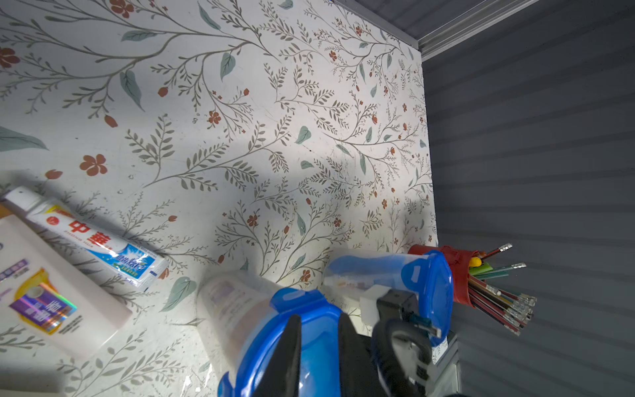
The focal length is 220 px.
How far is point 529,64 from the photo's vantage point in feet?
1.47

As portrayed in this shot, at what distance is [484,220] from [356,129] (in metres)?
0.40

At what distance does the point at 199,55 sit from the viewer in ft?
0.76

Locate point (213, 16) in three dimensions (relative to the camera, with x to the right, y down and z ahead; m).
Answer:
(-0.112, -0.187, 0.242)

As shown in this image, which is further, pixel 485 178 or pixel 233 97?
pixel 485 178

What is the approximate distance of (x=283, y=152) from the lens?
29.3 centimetres

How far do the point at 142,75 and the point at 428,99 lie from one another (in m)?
0.62

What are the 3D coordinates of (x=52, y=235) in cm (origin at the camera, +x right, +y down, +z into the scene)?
(-19.6, 2.5, 16.5)

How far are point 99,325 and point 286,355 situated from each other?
177 millimetres

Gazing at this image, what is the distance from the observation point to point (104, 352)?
18.0 centimetres

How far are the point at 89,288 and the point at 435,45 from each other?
0.74 m

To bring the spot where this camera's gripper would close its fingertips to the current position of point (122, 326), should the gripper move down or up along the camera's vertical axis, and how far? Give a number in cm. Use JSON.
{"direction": "down", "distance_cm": 4.1}

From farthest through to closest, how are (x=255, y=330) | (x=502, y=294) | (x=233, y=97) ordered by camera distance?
1. (x=502, y=294)
2. (x=233, y=97)
3. (x=255, y=330)

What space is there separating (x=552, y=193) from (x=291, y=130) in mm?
530

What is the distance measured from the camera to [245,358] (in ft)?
0.38

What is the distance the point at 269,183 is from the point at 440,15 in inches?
21.07

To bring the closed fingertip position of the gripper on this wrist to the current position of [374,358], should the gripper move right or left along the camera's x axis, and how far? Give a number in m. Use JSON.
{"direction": "right", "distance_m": 0.042}

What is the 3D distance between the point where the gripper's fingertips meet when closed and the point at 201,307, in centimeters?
15.8

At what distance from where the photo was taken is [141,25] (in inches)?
7.96

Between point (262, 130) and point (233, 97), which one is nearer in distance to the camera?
point (233, 97)

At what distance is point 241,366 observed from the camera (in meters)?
0.11

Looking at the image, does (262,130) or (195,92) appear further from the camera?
(262,130)

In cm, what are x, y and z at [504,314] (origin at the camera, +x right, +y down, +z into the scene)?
(29.5, 17.0, 34.7)

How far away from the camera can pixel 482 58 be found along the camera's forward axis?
50.2cm

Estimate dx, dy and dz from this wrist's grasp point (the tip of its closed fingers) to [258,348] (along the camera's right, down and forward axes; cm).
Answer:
(-3.0, 2.4, 2.2)

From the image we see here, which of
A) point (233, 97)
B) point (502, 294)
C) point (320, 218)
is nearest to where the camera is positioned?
point (233, 97)

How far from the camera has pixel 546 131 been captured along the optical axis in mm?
439
